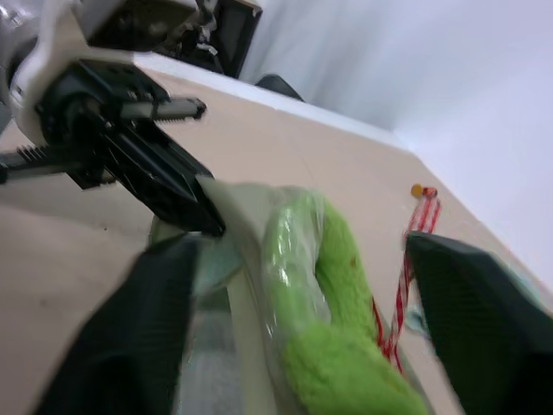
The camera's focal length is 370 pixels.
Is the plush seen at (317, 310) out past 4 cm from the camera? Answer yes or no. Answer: yes
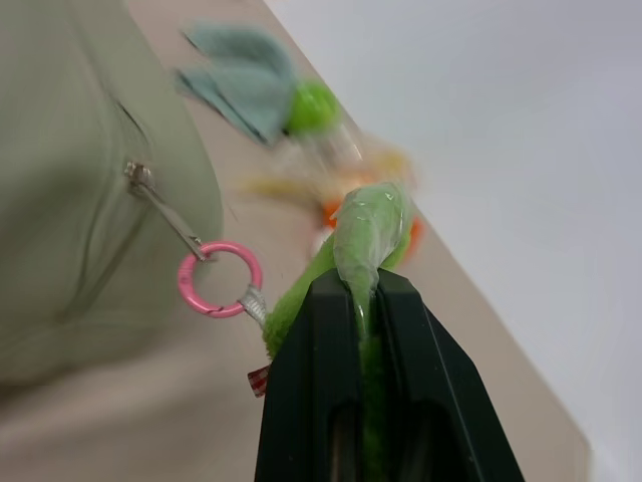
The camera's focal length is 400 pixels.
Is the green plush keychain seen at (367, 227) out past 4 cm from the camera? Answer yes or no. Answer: yes
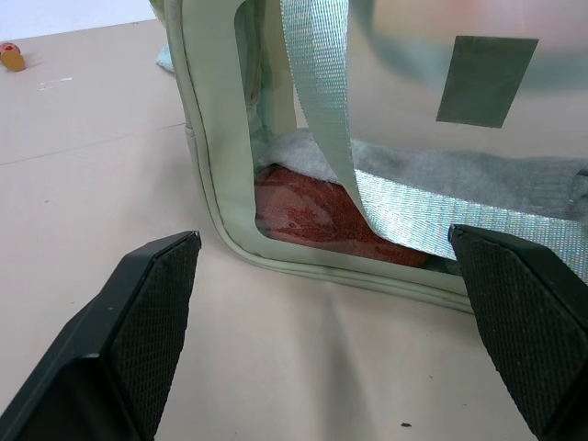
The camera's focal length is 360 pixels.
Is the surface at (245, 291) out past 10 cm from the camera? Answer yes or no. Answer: yes
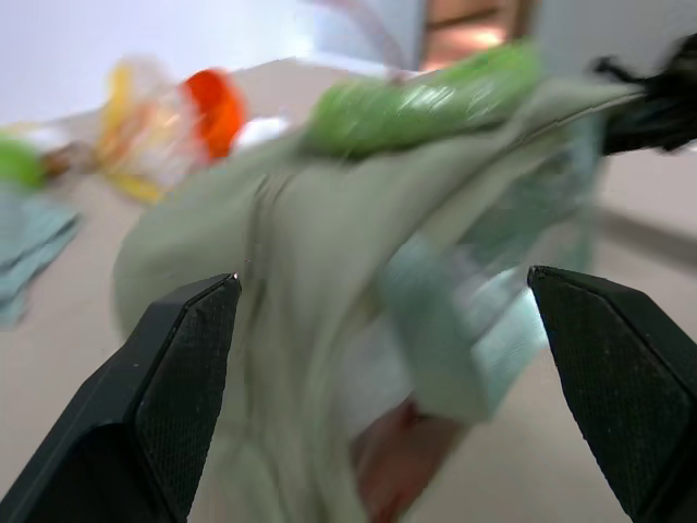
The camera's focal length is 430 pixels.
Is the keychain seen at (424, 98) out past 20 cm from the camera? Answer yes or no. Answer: no
